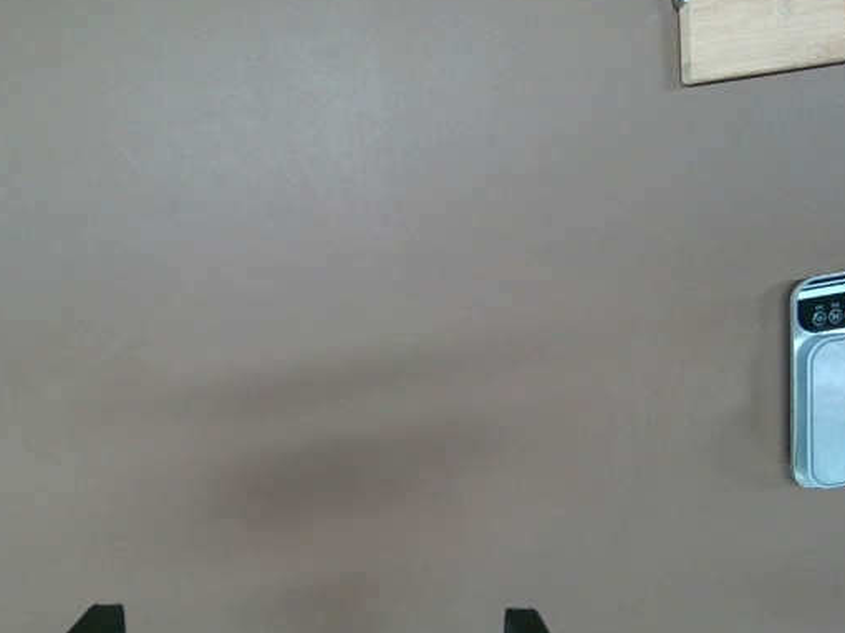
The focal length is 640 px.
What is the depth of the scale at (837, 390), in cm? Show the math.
Physical size ~ 19.6 cm
Edges: (836, 274), (836, 486)
Apparent size = 486 - 274 = 212 px
Distance = focal length * physical size / apparent size = 640 * 19.6 / 212 = 59.2 cm
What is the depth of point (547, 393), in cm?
59.5
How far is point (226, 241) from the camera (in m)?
0.553
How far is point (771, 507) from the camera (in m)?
0.631
